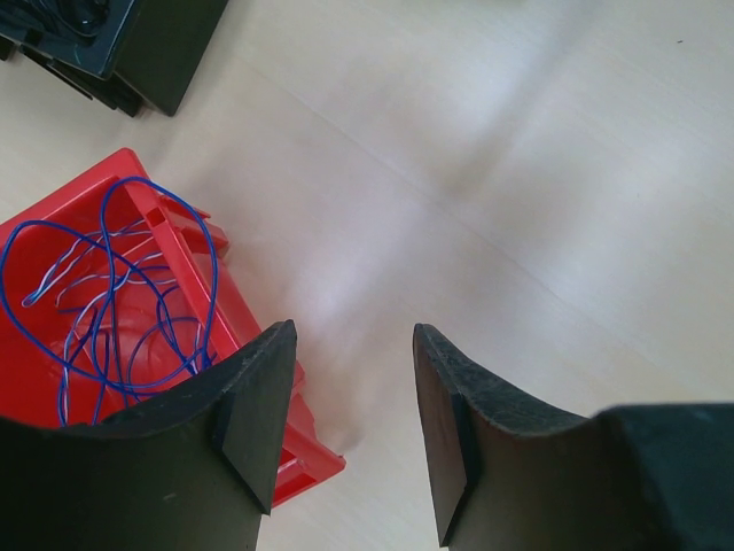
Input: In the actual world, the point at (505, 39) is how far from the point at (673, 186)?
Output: Around 13.2 centimetres, point to point.
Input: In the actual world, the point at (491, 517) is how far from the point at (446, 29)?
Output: Around 27.7 centimetres, point to point.
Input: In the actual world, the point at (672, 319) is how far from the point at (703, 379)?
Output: Around 3.8 centimetres, point to point.
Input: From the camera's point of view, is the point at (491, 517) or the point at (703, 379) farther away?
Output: The point at (703, 379) lies farther out.
